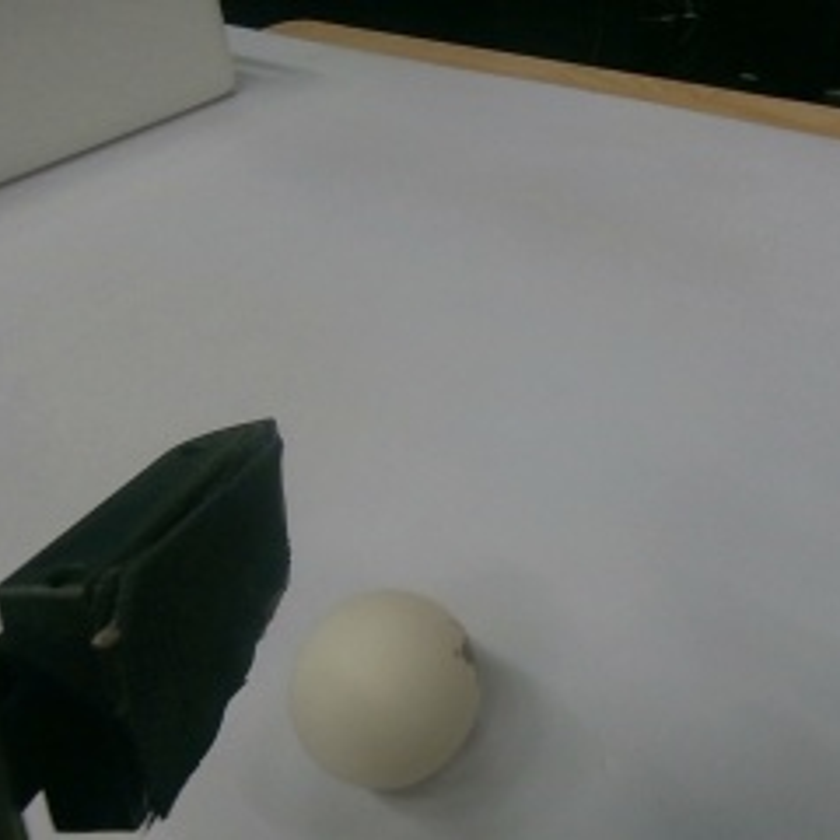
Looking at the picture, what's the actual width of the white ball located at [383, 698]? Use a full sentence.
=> The true width of the white ball located at [383, 698] is 3.8 cm.
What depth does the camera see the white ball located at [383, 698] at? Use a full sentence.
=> From where the picture was taken, the white ball located at [383, 698] is about 15.2 cm away.
